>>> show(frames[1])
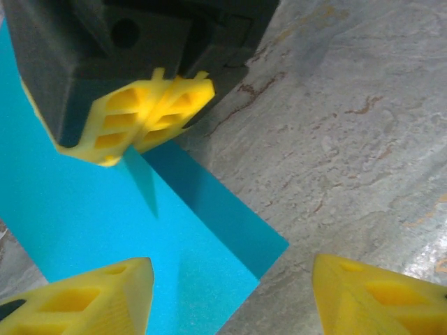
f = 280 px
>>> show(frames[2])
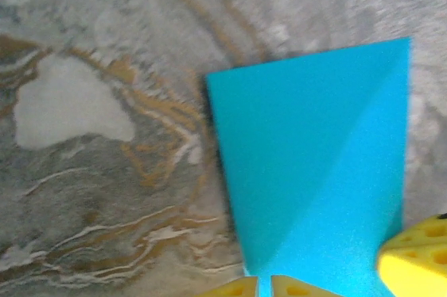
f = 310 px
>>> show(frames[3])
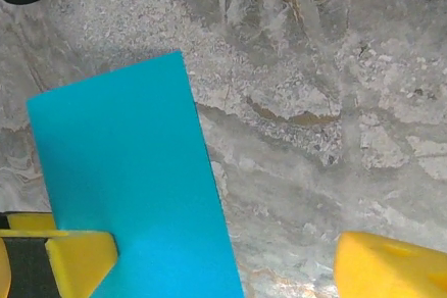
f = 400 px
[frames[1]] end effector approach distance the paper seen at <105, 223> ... 0.029 metres
